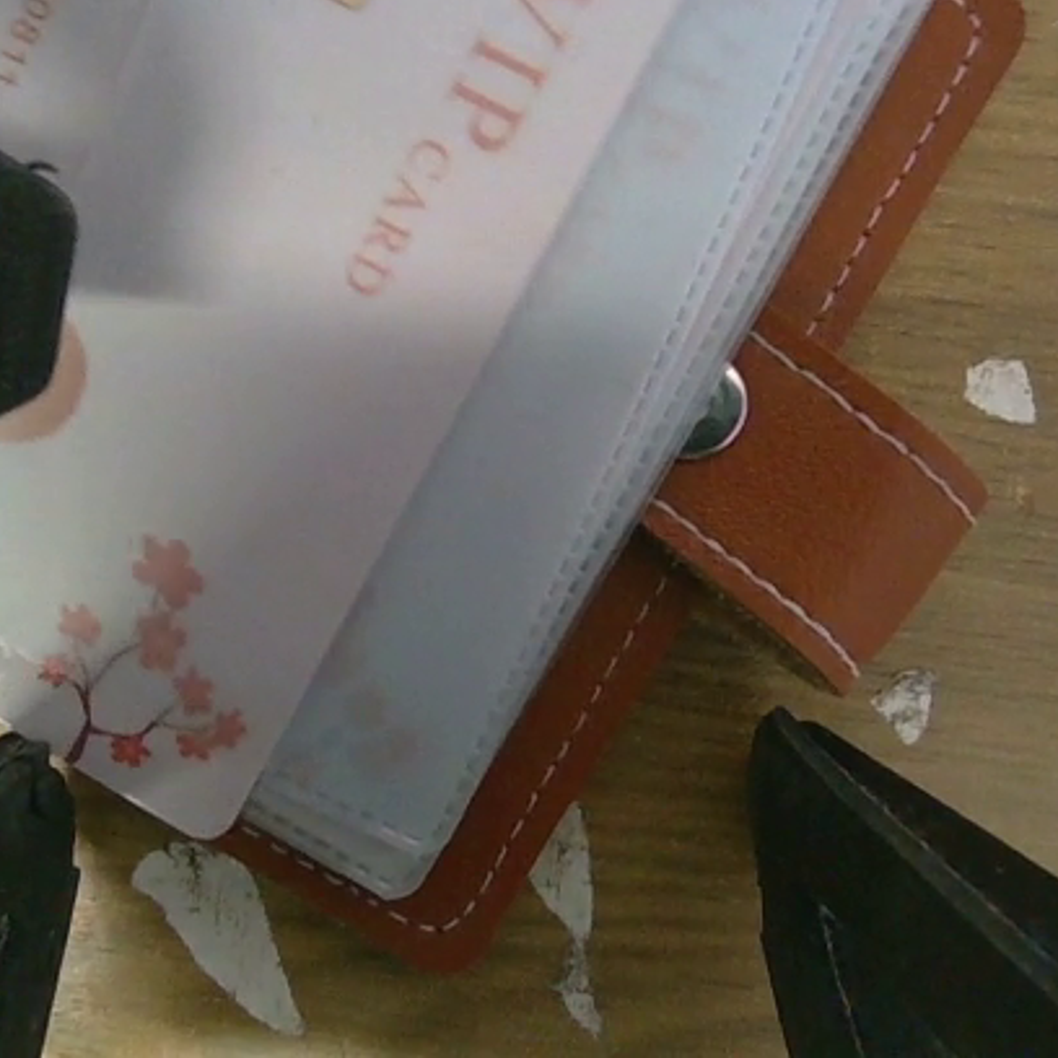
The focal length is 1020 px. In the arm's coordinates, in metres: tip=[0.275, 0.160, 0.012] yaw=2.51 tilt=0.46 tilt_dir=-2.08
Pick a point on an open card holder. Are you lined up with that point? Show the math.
Open card holder: at (584, 758)
Going straight down, the gripper lands at: (411, 788)
Gap right in the image ~ 0.016 m
Gap up in the image ~ 0.003 m
Image right, in the arm's axes = (cos(yaw), sin(yaw)) = (cos(2.51), sin(2.51)) = (-0.807, 0.590)
Image up, in the arm's axes = (-sin(yaw), cos(yaw)) = (-0.590, -0.807)
Move = gap right * image right + gap up * image up = 0.016 * (-0.807, 0.590) + 0.003 * (-0.590, -0.807) = (-0.015, 0.007) m
Target = tip + move = (0.275, 0.160) + (-0.015, 0.007) = (0.260, 0.167) m
Distance to move = sqrt((-0.015)**2 + 0.007**2) = 0.017 m
Lined up (within 0.02 m)? 0.017 < 0.02, so yes
